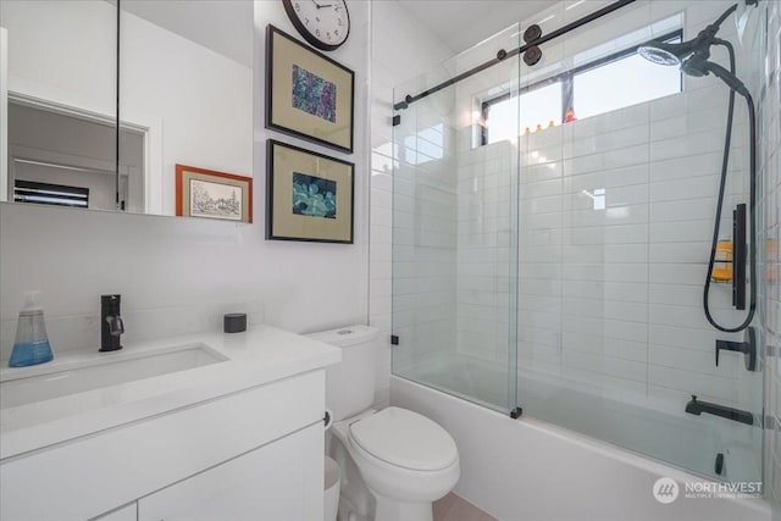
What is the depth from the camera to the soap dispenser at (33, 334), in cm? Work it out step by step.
Edges: (26, 292), (40, 364)
True span across the line of sight ≈ 18.0 cm
Apparent span = √((40 - 26)² + (364 - 292)²) = 73 px
Focal length ≈ 330 px
Distance from the camera = focal length × true span / apparent span = 330 × 18.0 / 73 = 81.4 cm
